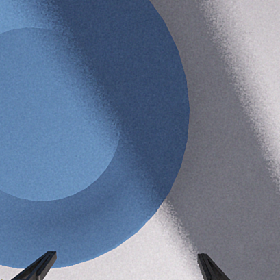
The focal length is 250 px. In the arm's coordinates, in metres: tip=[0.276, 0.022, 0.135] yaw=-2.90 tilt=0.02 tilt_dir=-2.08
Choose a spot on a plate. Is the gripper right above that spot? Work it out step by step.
Plate: pixel (47, 125)
Spot straight below the gripper: (133, 205)
Offset right in the picture ~ -0.070 m
Offset up in the picture ~ 0.063 m
Picture right, in the arm's axes = (cos(yaw), sin(yaw)) = (cos(-2.90), sin(-2.90)) = (-0.971, -0.239)
Picture up, in the arm's axes = (-sin(yaw), cos(yaw)) = (0.239, -0.971)
Move = offset right * picture right + offset up * picture up = -0.070 * (-0.971, -0.239) + 0.063 * (0.239, -0.971) = (0.083, -0.044) m
Goal = tip + move = (0.276, 0.022) + (0.083, -0.044) = (0.359, -0.022) m
Distance to move = sqrt(0.083**2 + (-0.044)**2) = 0.094 m
Lined up (within 0.02 m)? 0.094 >= 0.02, so no
